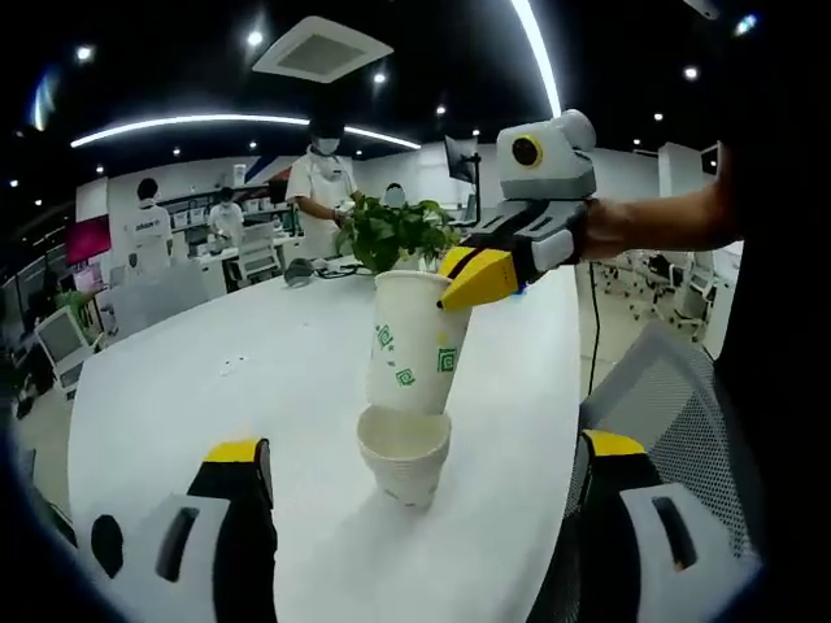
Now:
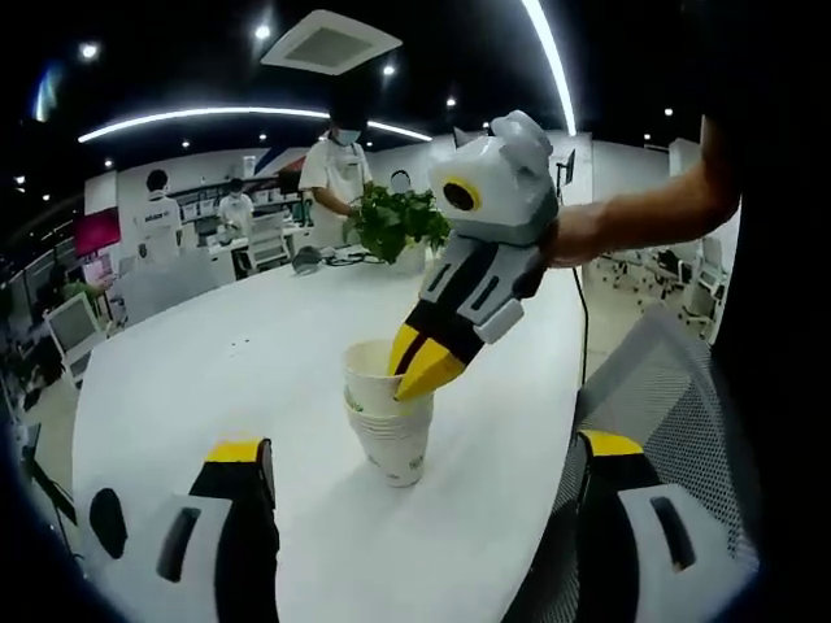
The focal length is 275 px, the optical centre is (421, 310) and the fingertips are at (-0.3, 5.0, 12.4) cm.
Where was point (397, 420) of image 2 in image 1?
[415, 453]
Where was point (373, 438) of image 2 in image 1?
[390, 470]
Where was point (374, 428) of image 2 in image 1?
[387, 460]
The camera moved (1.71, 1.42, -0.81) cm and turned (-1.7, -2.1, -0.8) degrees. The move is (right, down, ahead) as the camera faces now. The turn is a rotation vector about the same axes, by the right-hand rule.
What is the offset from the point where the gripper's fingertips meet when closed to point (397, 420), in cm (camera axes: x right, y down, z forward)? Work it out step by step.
Match in image 1: (415, 453)
Lens distortion: small
Corrected for the turn = (415, 453) rotated by (1.7, 2.1, 0.8) degrees = (423, 443)
Parallax in x = 423 − 397 = 26 px
Pixels from centre = 423 − 421 = 2 px
Depth = (focal length × move right − pixels from centre × move ahead) / parallax = (275 × 1.71 − 2 × (-0.81)) / 26 = (470.25 − (-1.62)) / 26 = 471.87 / 26 = 18.1 cm
Right of the camera ≈ -1.7 cm
Down from the camera ≈ 7.7 cm
From the fingertips = (right, down, depth) − fingertips = (-1.7, 7.7, 18.1) − (-0.3, 5.0, 12.4) = (-1.4, 2.7, 5.7) cm
Is that point where the fingertips would close? no
